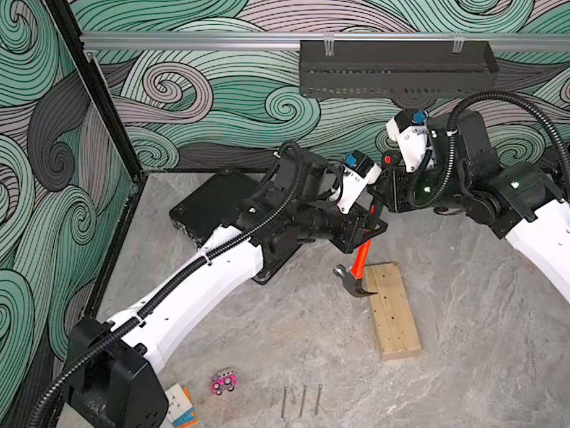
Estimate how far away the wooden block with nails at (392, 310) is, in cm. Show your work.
Endpoints: (382, 263), (402, 358)
True span ≈ 20.4 cm
Apparent span = √((402 - 382)² + (358 - 263)²) = 97 px
Focal length ≈ 450 px
Distance = focal length × true span / apparent span = 450 × 20.4 / 97 = 94.6 cm
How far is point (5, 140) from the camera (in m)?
0.779
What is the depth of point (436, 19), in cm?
95.1
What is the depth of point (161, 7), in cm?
94.4
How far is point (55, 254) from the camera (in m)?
0.926
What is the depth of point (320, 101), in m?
1.119
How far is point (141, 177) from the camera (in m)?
1.255
